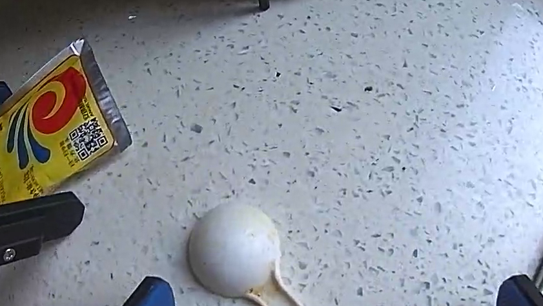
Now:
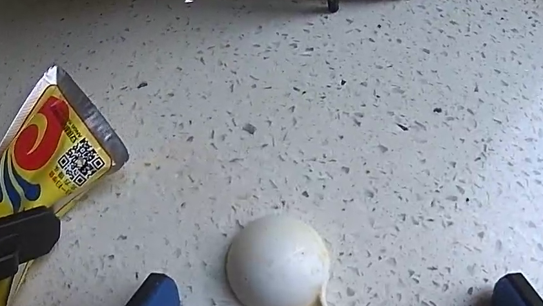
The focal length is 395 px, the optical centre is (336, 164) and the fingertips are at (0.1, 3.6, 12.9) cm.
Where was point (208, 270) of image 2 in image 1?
[173, 261]
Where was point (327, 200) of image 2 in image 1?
[272, 184]
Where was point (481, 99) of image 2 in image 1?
[410, 74]
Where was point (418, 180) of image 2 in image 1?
[355, 156]
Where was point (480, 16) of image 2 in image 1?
out of view
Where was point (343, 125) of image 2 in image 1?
[281, 114]
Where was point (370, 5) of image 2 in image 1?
out of view
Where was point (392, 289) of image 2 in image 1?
[340, 259]
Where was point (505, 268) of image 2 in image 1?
[447, 228]
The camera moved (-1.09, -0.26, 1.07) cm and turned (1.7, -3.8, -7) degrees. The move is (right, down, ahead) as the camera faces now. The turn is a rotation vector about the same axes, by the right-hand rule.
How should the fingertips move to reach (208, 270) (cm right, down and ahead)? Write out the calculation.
In image 1: (173, 261)
Lens distortion: large, but it has little effect on this depth
Corrected for the turn = (173, 261) rotated by (-1.7, 3.8, 7) degrees = (191, 252)
Shift in y = 252 − 270 = -18 px
Pixels from centre = 252 − 164 = 88 px
Depth = (focal length × move down − pixels from centre × move ahead) / shift = (395 × (-0.26) − 88 × 1.07) / (-18) = (-102.7 − 94.16) / (-18) = -196.86 / (-18) = 10.9 cm
Right of the camera ≈ -3.8 cm
Down from the camera ≈ 3.1 cm
Offset = (right, down, depth) − fingertips = (-3.8, 3.1, 10.9) − (0.1, 3.6, 12.9) = (-3.9, -0.5, -2.0) cm
Is that point where the fingertips would close? maybe
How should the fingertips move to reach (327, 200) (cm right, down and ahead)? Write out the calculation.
In image 1: (272, 184)
Lens distortion: small
Corrected for the turn = (272, 184) rotated by (-1.7, 3.8, 7) degrees = (296, 189)
Shift in x = 296 − 327 = -31 px
Pixels from centre = 296 − 336 = -40 px
Depth = (focal length × move right − pixels from centre × move ahead) / shift = (395 × (-1.09) − (-40) × 1.07) / (-31) = (-430.55 − (-42.8)) / (-31) = -387.75 / (-31) = 12.5 cm
Right of the camera = (x − centre x) × depth / focal length = (327 − 336) × 12.5 / 395 = -0.3 cm
Down from the camera = (y − centre y) × depth / focal length = (200 − 164) × 12.5 / 395 = 1.1 cm
Offset = (right, down, depth) − fingertips = (-0.3, 1.1, 12.5) − (0.1, 3.6, 12.9) = (-0.4, -2.5, -0.4) cm
Is that point where the fingertips would close? no
